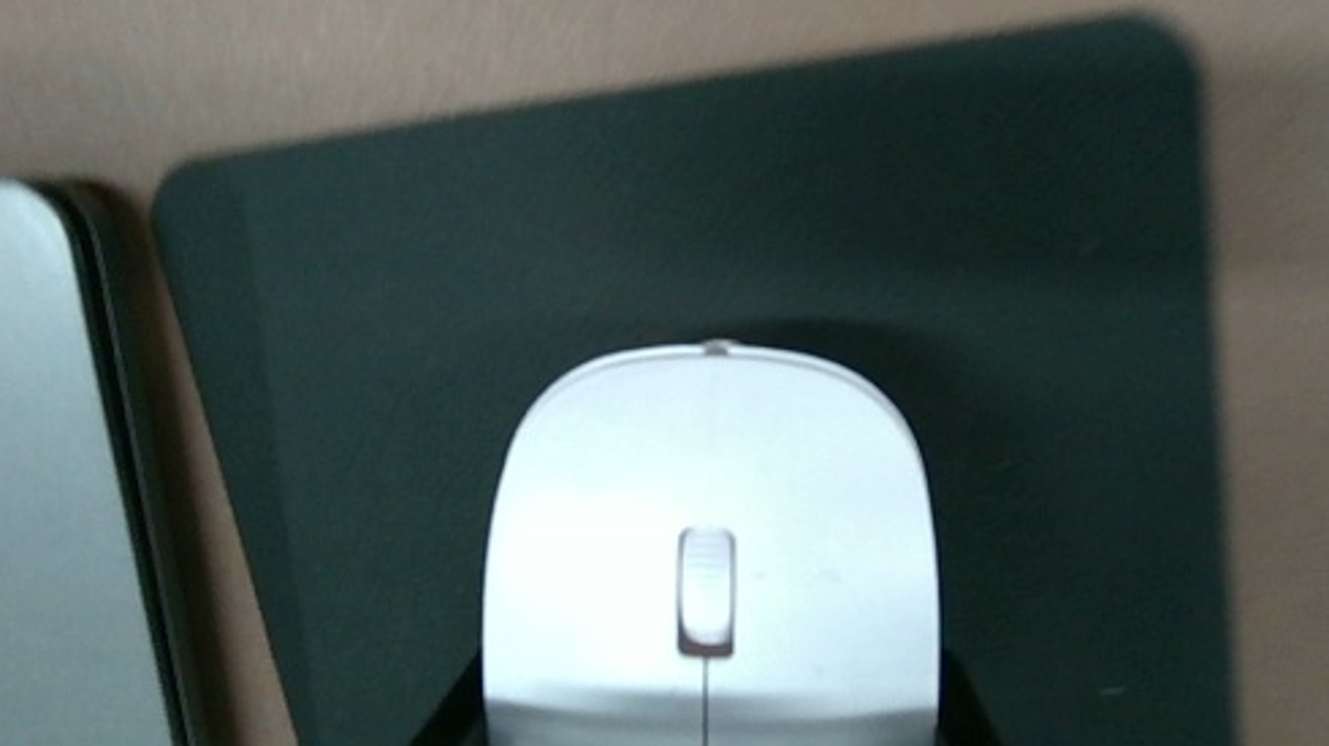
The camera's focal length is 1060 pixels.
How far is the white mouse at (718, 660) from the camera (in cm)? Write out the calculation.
Actual size ≈ 5.9 cm
Opposite edges: (484, 660), (937, 660)
Size in the image = 937 - 484 = 453 px
Depth = focal length × actual size / size in the image = 1060 × 5.9 / 453 = 13.8 cm
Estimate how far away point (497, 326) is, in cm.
16.5
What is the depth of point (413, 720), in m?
0.183
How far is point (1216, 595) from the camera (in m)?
0.169
